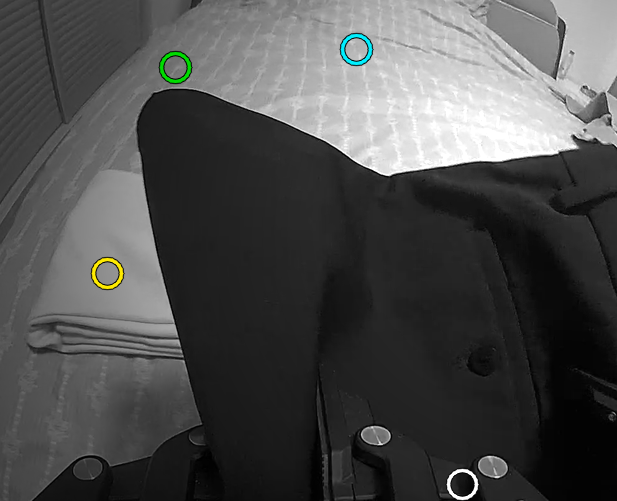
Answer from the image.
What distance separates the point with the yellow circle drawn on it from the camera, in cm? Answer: 39.7 cm
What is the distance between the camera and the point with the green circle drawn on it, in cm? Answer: 82.0 cm
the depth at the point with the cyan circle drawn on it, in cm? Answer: 102.2 cm
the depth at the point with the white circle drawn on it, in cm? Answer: 6.2 cm
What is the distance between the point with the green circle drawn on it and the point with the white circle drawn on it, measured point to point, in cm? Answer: 97.5 cm
